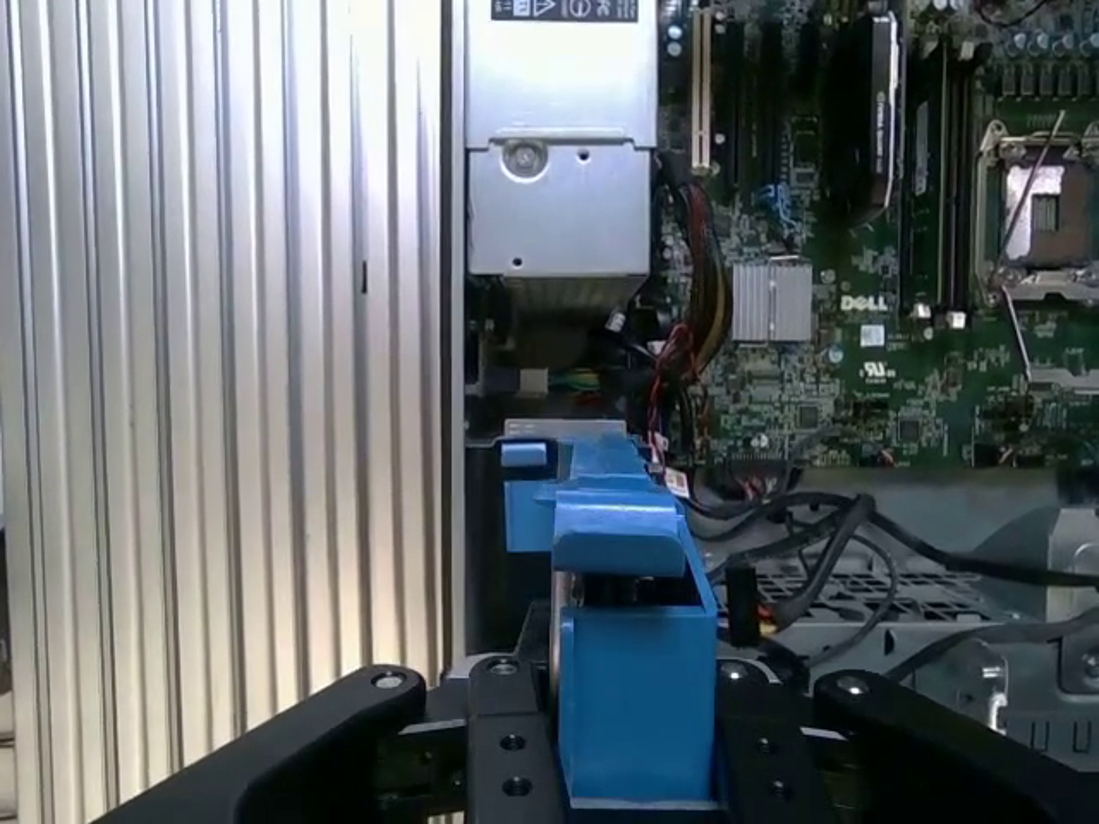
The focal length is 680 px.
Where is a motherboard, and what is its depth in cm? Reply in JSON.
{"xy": [936, 318], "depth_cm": 36.3}
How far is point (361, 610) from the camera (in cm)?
39.5
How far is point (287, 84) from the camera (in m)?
0.39
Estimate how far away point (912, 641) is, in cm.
30.5
